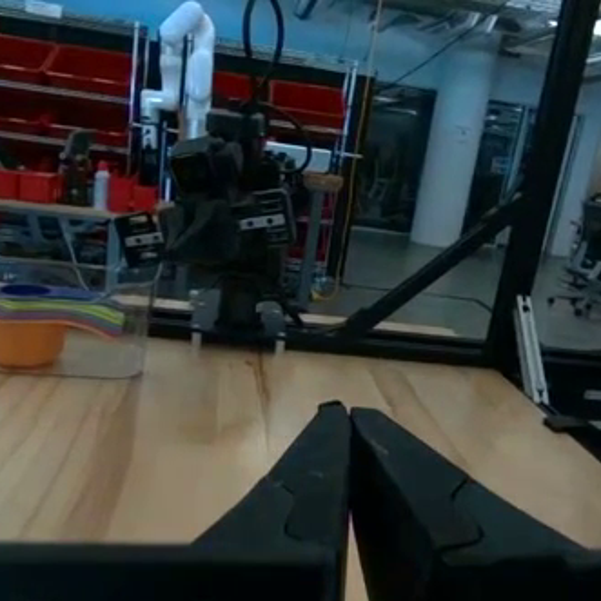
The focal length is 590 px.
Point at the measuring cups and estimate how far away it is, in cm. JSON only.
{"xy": [44, 325], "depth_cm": 59.7}
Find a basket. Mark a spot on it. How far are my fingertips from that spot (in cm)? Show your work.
Where the fingertips would meet: pixel (357, 435), depth ≈ 11.0 cm
Basket: pixel (17, 304), depth ≈ 58.3 cm
Forward = object depth − fingertip depth = 58.3 − 11.0 = 47.3 cm
Right of the fingertips ≈ -29.4 cm
Down from the fingertips ≈ -4.8 cm
Total distance = √(forward² + right² + down²) = √(47.3² + (-29.4)² + (-4.8)²) = 55.9 cm
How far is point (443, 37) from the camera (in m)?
4.825
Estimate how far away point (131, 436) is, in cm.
50.6
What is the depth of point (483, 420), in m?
0.649
